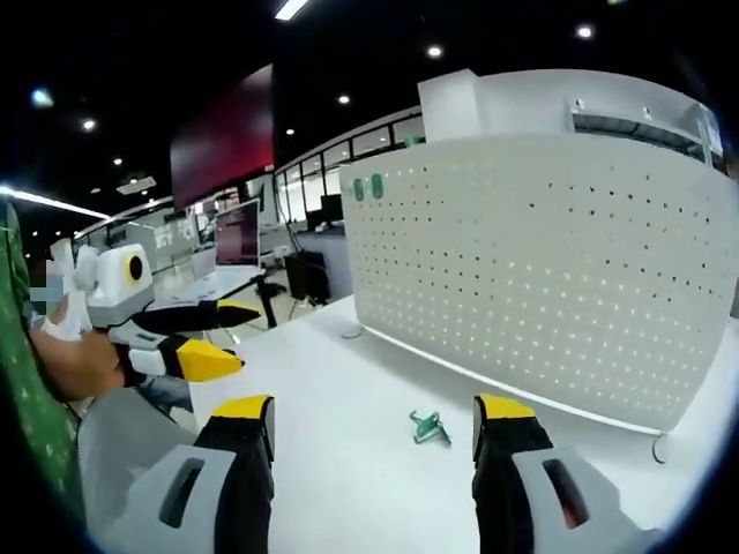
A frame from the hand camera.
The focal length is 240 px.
[request] what is the distance from camera to the spot at pixel (510,255) minus the distance to the spot at pixel (550,170)
Options: 3.0 centimeters | 7.5 centimeters | 4.7 centimeters
[reply] 7.5 centimeters
[request] How far back from the lens is the spot at pixel (463,391)?
Options: 18.5 centimeters | 9.9 centimeters | 34.5 centimeters
[reply] 34.5 centimeters
[request] Distance from camera: which is greater, the spot at pixel (283,462) or the spot at pixel (269,97)?
Options: the spot at pixel (269,97) | the spot at pixel (283,462)
[reply] the spot at pixel (269,97)
[request] Less than 200 centimeters from the camera: is that where the spot at pixel (337,146) is?
Options: No | Yes
[reply] No
[request] Let me know the depth of the spot at pixel (404,226).
Options: 58.4 centimeters | 39.0 centimeters | 87.4 centimeters | 130.8 centimeters
[reply] 39.0 centimeters
[request] How far is the spot at pixel (510,255) from the spot at pixel (463,391)?
Options: 43.8 centimeters | 22.2 centimeters
[reply] 22.2 centimeters
[request] Estimate, in the real 3D scene, the distance from the spot at pixel (337,146) to the spot at pixel (550,170).
Options: 504.5 centimeters | 742.5 centimeters
[reply] 504.5 centimeters
[request] In the actual world, the spot at pixel (269,97) is how far from the spot at pixel (283,462)?
Options: 79.3 centimeters | 53.5 centimeters
[reply] 79.3 centimeters
